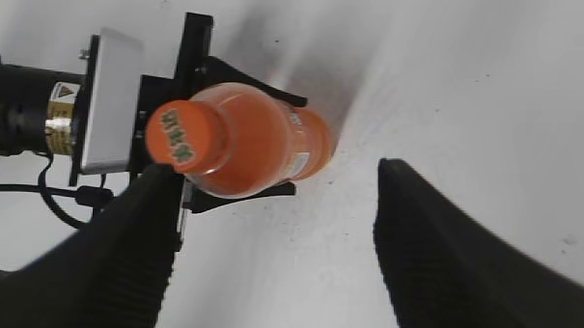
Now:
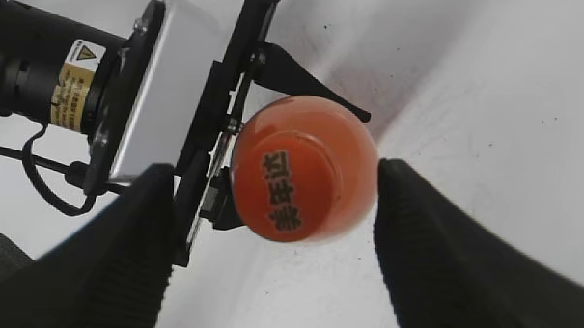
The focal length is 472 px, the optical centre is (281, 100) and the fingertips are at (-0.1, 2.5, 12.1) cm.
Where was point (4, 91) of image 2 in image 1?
[9, 132]
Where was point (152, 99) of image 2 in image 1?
[101, 111]
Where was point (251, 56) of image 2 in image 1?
[195, 70]
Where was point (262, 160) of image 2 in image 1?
[160, 118]
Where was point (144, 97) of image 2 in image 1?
[93, 110]
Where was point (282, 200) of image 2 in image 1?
[177, 141]
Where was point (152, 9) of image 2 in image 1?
[91, 42]
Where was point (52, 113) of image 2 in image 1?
[48, 142]
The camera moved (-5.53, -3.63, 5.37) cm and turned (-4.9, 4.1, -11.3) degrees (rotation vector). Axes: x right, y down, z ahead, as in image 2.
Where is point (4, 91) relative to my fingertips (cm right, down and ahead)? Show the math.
In image 1: (9, 132)
Lens distortion: small
With the camera's turn undone = (9, 132) rotated by (4.9, -4.1, 11.3) degrees = (-36, 32)
Shift in y = 32 - 91 = -59 px
Pixels from centre = 32 - 100 = -68 px
Depth = (focal length · move down - pixels from centre · move ahead) / shift = (472 · (-3.63) - (-68) · 5.37) / (-59) = (-1713.36 - (-365.16)) / (-59) = -1348.2 / (-59) = 22.9 cm
Right of the camera = (x - centre x) · depth / focal length = (4 - 281) · 22.9 / 472 = -13.4 cm
Down from the camera = (y - centre y) · depth / focal length = (91 - 100) · 22.9 / 472 = -0.4 cm
From the fingertips = (right, down, depth) - fingertips = (-13.4, -0.4, 22.9) - (-0.1, 2.5, 12.1) = (-13.3, -2.9, 10.8) cm
Is that point where the fingertips would close? no
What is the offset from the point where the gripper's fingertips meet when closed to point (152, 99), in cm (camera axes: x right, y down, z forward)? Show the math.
In image 1: (101, 111)
Lens distortion: small
With the camera's turn undone = (101, 111) rotated by (4.9, -4.1, 11.3) degrees = (66, 30)
Shift in x = 66 - 152 = -86 px
Pixels from centre = 66 - 281 = -215 px
Depth = (focal length · move right - pixels from centre · move ahead) / shift = (472 · (-5.53) - (-215) · 5.37) / (-86) = (-2610.16 - (-1154.55)) / (-86) = -1455.61 / (-86) = 16.9 cm
Right of the camera = (x - centre x) · depth / focal length = (152 - 281) · 16.9 / 472 = -4.6 cm
Down from the camera = (y - centre y) · depth / focal length = (99 - 100) · 16.9 / 472 = 0.0 cm
From the fingertips = (right, down, depth) - fingertips = (-4.6, 0.0, 16.9) - (-0.1, 2.5, 12.1) = (-4.5, -2.5, 4.8) cm
Is that point where the fingertips would close? no
